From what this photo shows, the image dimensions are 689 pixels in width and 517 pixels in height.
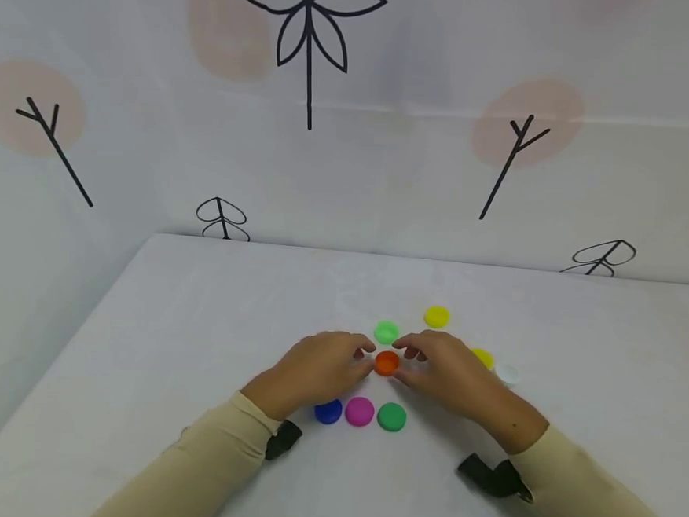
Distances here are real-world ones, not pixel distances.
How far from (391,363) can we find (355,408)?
7.8cm

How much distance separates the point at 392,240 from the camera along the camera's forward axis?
0.607 metres

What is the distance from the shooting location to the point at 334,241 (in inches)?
24.78

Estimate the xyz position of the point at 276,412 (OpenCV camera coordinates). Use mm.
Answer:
(-63, 156, 335)

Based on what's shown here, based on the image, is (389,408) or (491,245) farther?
(491,245)

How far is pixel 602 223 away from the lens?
0.552 meters

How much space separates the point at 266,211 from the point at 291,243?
0.080 meters

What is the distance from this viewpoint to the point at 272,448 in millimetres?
368

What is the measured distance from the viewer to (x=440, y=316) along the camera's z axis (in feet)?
1.744

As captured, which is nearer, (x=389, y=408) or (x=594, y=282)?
(x=389, y=408)

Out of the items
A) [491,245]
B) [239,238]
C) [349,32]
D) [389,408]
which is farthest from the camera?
[239,238]

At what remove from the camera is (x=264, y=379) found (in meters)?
0.354

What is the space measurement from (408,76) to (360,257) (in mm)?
322

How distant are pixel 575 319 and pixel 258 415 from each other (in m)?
0.463

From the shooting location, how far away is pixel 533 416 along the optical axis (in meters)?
0.350

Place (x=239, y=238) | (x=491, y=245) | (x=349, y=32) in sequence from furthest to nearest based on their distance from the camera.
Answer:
1. (x=239, y=238)
2. (x=491, y=245)
3. (x=349, y=32)

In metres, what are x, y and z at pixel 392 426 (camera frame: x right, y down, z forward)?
(0.054, 0.211, 0.423)

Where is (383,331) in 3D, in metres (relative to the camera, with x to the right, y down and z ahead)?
(0.053, 0.112, 0.517)

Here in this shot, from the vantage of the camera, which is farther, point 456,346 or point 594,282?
point 594,282

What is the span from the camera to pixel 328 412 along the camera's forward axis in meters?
0.432

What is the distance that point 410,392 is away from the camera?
46.1 centimetres

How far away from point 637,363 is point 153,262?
711mm

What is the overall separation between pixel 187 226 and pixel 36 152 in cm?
24.1
